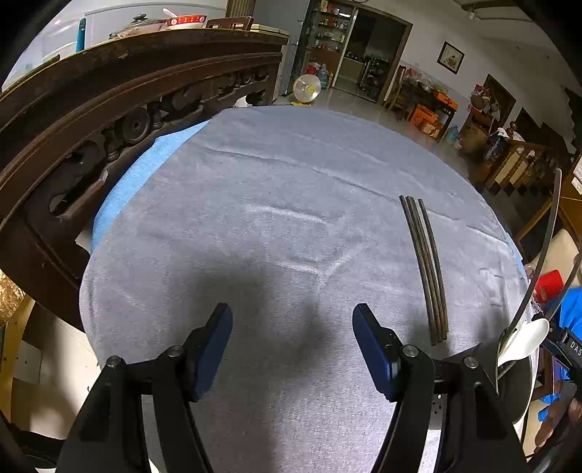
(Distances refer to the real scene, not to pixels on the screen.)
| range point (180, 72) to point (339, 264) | 0.403 m |
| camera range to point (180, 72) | 0.259 m |
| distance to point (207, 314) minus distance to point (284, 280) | -0.034 m |
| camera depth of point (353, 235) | 0.257 m |
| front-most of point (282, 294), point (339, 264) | point (282, 294) |
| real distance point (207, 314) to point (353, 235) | 0.181 m |
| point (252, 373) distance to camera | 0.151 m |
